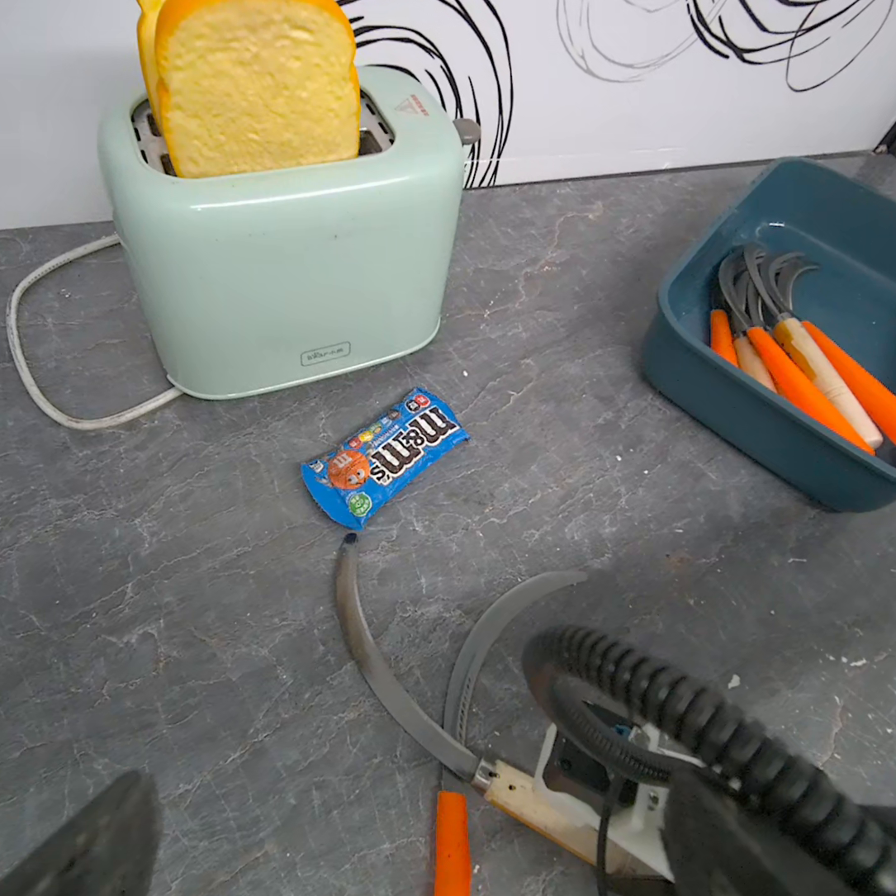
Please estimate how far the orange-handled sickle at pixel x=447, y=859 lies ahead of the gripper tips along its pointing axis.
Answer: 11.2 cm
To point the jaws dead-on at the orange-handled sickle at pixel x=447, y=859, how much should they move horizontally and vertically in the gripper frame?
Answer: Right by 1.9 cm, down by 21.3 cm
